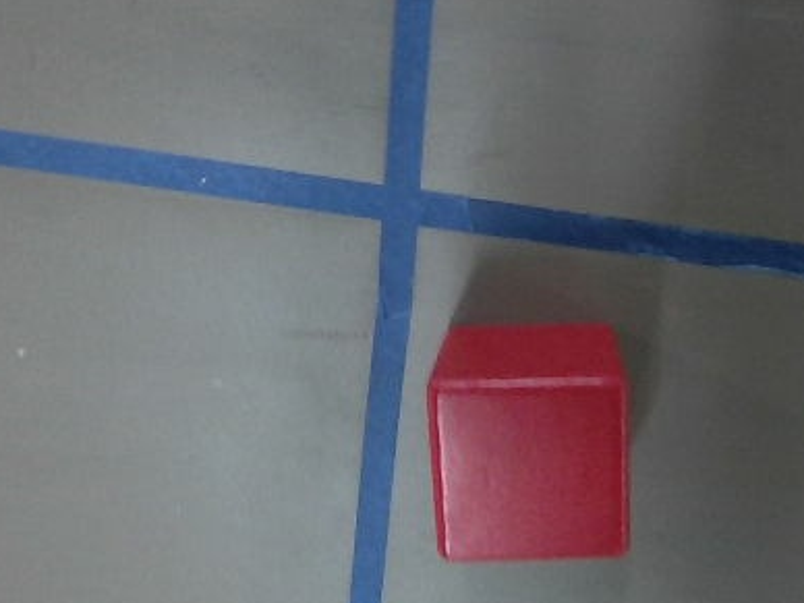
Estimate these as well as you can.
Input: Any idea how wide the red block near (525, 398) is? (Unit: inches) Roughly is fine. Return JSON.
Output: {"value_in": 2}
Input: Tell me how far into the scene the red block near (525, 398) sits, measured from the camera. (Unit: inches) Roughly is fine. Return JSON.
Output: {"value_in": 9}
